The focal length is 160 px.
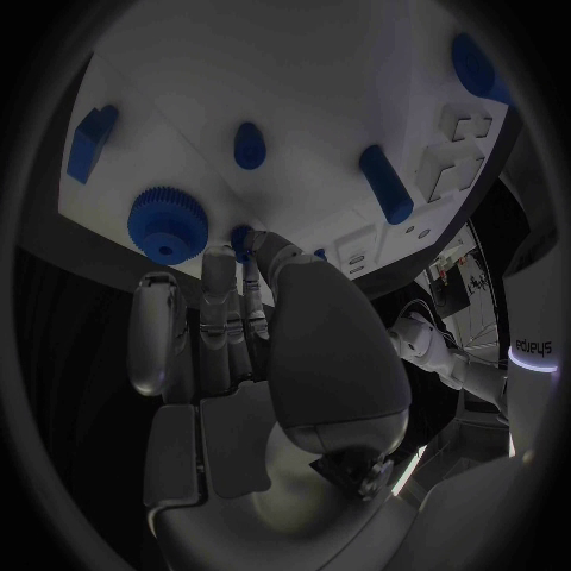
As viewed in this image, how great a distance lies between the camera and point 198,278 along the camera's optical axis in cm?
18.9

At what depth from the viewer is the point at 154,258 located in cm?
10.3

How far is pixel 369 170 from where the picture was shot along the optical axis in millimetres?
74

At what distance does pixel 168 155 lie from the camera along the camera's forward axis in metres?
0.065

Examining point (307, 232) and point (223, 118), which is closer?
point (223, 118)

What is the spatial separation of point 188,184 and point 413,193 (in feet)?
0.676

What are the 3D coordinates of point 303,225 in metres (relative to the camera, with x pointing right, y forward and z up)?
(0.018, 0.127, 0.039)

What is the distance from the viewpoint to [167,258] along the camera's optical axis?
4.25 inches

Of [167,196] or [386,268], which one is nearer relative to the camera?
[167,196]

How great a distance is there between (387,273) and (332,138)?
37.8 cm

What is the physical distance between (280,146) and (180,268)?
150 millimetres

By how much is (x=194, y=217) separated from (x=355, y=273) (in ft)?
0.884

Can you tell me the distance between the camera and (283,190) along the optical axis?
0.306 feet

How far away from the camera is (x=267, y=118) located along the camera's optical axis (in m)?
0.056

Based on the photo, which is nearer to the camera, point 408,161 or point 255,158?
point 255,158

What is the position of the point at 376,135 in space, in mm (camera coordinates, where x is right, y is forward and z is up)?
(53, 65, 68)

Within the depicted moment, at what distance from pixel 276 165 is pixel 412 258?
1.280 feet

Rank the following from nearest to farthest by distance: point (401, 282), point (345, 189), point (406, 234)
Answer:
point (345, 189) → point (406, 234) → point (401, 282)

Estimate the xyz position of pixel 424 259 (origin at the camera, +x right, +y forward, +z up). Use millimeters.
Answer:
(405, 344, 58)

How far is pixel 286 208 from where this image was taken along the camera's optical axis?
107 mm

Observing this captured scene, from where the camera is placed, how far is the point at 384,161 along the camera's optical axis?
0.069 meters

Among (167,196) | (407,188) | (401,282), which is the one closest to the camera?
(167,196)

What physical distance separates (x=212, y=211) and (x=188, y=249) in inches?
1.16
